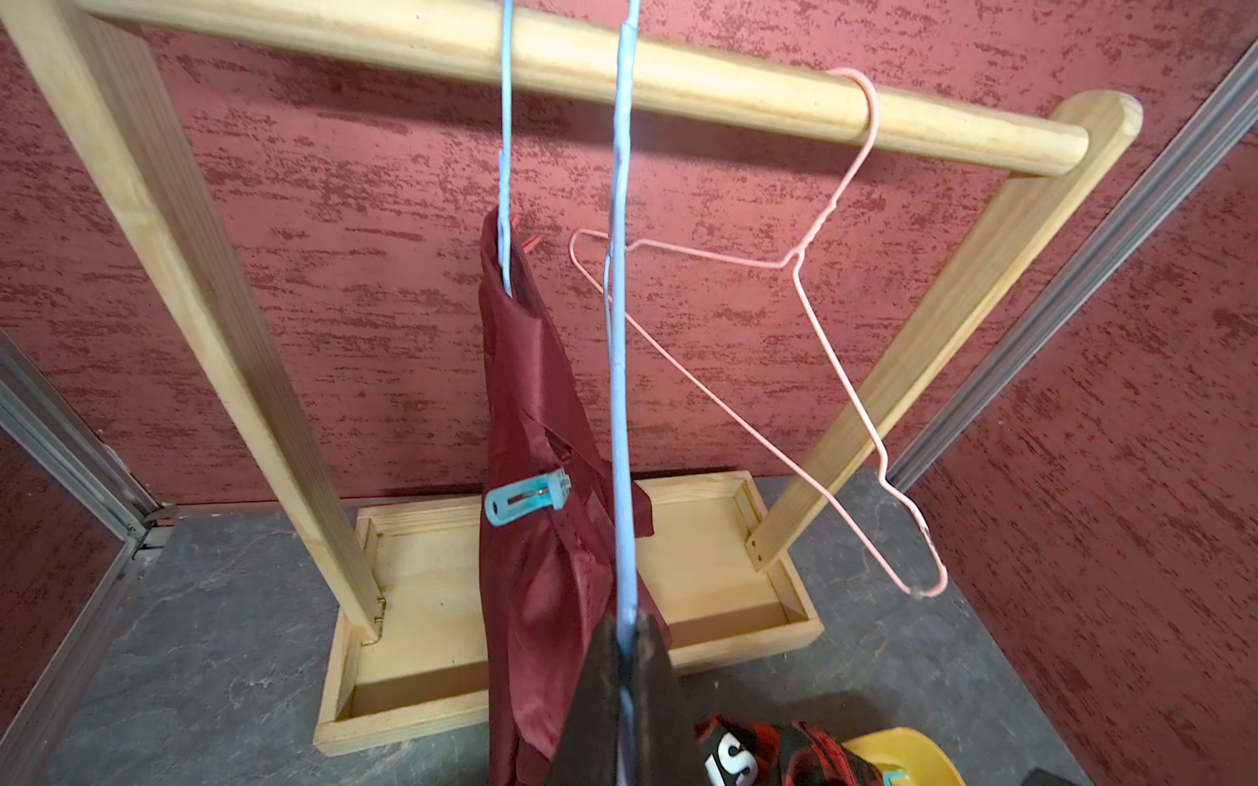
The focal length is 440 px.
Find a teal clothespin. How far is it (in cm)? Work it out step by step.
Location: (527, 499)
Edges: (485, 511), (570, 486)
Apparent size = √((570 − 485)² + (511 − 486)²) = 89 px
Real size ≈ 3.7 cm
Depth = focal length × real size / apparent size = 440 × 3.7 / 89 = 18.3 cm
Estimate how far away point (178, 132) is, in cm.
20.1
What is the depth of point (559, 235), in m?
0.431
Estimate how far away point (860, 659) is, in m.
0.596
